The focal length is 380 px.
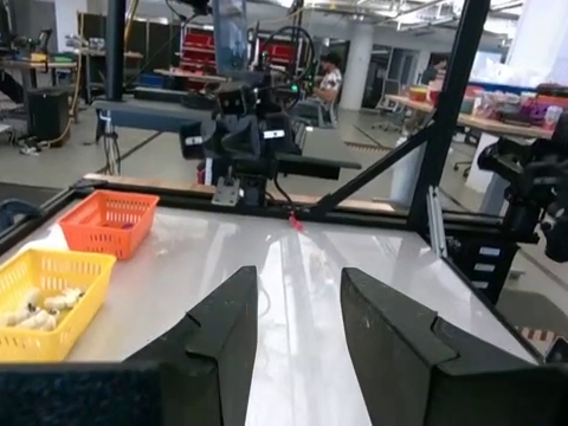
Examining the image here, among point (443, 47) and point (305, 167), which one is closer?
point (305, 167)

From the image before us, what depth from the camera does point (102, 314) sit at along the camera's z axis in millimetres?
446

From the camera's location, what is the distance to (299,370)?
408 millimetres

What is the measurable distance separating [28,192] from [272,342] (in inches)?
121.05

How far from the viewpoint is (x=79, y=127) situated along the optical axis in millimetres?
4739

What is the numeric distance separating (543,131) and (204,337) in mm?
2558

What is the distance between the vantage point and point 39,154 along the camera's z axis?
3.648 metres

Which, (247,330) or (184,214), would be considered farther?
(184,214)

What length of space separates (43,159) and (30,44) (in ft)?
4.376

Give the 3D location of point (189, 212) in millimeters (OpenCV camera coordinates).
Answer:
(-193, -1, 775)

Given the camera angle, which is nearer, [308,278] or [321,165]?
[308,278]

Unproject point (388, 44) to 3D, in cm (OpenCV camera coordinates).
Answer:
(111.6, -180.6, 416.4)

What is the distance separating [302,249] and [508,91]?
2.356 meters

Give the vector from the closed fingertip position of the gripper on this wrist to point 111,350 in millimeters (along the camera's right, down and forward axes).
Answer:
(-188, 127, 286)

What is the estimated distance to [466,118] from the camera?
223.4cm

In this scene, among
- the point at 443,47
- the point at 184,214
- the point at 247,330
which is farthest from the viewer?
the point at 443,47

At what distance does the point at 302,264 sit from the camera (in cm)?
63.2

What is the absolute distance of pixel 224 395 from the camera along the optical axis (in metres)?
0.060

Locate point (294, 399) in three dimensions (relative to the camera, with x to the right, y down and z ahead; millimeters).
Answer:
(9, 182, 372)

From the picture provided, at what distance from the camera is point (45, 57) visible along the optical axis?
12.971 ft

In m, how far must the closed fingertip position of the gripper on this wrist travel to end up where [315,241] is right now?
0.615

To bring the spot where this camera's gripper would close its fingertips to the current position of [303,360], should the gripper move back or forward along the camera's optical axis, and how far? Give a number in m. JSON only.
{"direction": "forward", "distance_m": 0.315}

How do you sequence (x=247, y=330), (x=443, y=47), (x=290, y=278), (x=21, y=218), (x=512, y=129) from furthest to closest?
(x=443, y=47)
(x=512, y=129)
(x=21, y=218)
(x=290, y=278)
(x=247, y=330)

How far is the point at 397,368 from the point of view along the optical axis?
0.236 ft

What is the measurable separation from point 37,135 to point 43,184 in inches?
40.94

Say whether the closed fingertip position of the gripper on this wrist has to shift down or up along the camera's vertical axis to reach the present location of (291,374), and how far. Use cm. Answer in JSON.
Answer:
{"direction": "down", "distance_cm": 15.1}

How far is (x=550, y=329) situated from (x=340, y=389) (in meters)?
2.220
